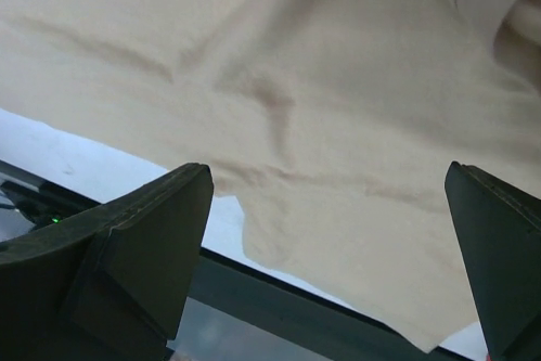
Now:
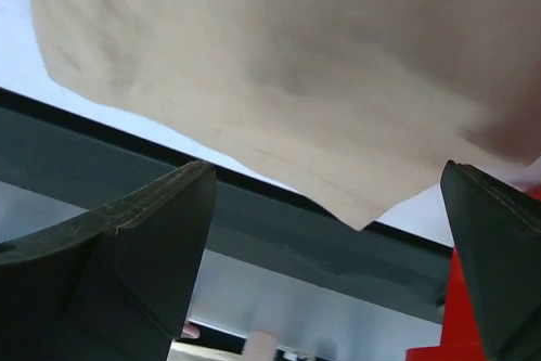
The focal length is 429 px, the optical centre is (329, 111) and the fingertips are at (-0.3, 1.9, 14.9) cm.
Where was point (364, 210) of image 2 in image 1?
[428, 338]
